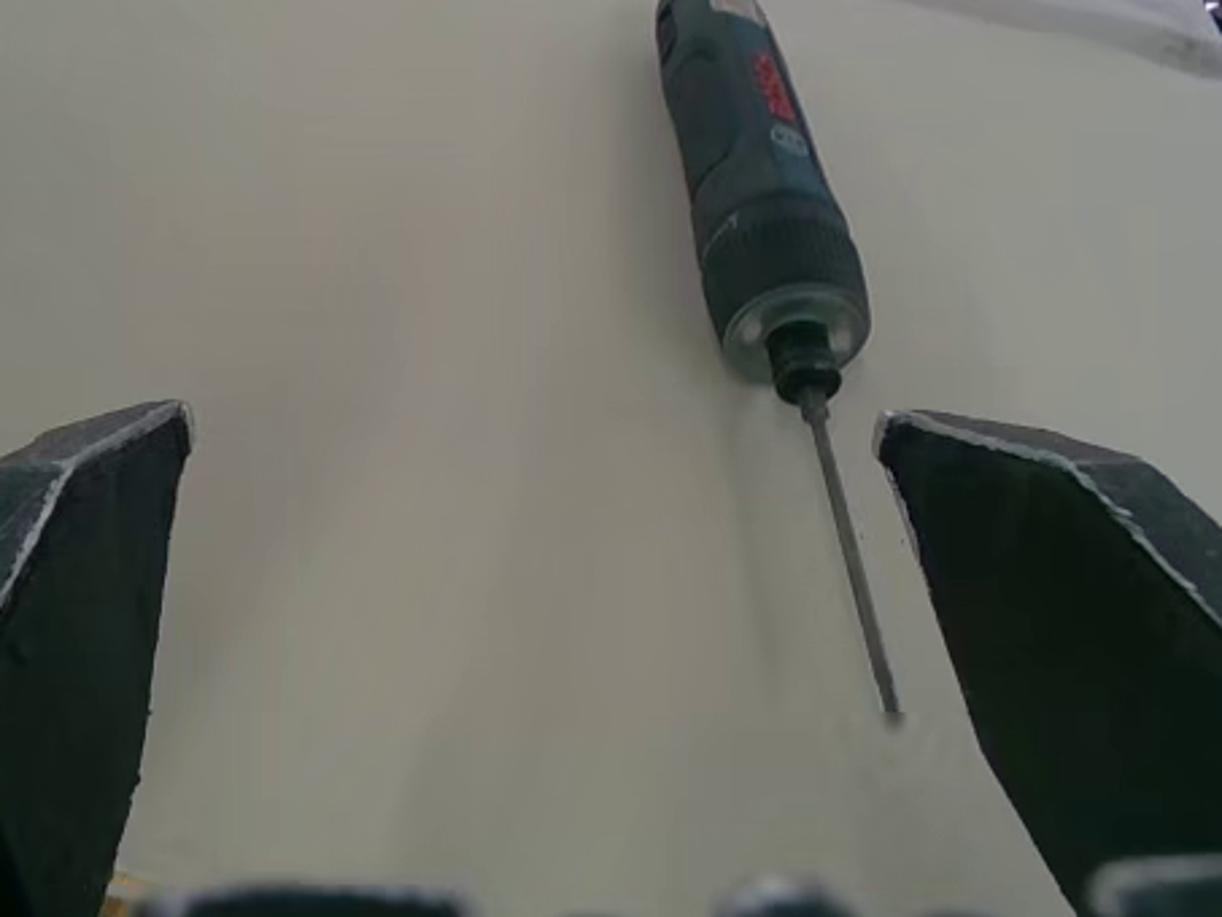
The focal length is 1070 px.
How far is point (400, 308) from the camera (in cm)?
27.2
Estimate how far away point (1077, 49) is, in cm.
42.8
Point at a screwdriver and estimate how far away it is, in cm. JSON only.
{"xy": [756, 176], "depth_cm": 27.6}
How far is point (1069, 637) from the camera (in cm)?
7.6
